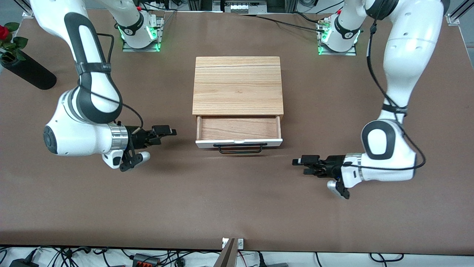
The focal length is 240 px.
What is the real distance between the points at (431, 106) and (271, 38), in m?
0.848
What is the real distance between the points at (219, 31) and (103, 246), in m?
1.135
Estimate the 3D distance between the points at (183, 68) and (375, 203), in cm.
108.1
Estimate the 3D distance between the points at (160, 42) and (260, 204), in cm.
96.6
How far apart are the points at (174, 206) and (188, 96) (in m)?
0.516
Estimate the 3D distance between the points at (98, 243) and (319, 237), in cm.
88.5
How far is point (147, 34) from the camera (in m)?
1.236
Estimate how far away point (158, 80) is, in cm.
121.2
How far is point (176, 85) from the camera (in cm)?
119.8
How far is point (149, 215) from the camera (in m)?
1.000
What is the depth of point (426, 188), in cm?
103.5
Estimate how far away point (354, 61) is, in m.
1.236
